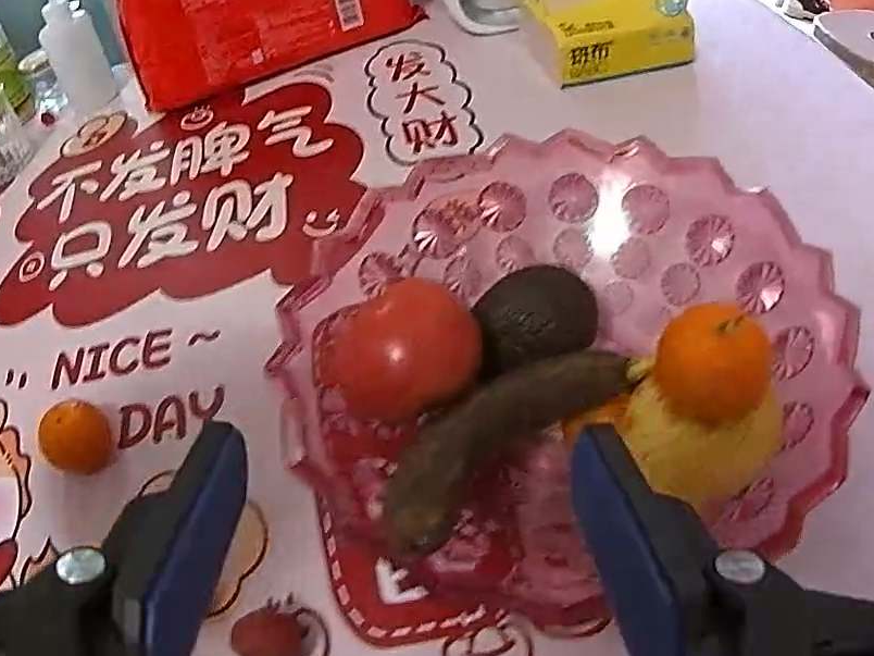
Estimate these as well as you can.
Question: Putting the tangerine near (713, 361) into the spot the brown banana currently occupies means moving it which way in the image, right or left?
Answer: Left.

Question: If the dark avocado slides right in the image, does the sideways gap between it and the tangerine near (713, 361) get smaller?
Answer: Yes.

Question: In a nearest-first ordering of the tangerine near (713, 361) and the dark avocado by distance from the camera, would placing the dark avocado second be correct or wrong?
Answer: Correct.

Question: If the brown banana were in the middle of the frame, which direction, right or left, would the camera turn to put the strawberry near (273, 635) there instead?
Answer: Left.

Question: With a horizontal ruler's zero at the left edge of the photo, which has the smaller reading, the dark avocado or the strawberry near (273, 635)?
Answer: The strawberry.

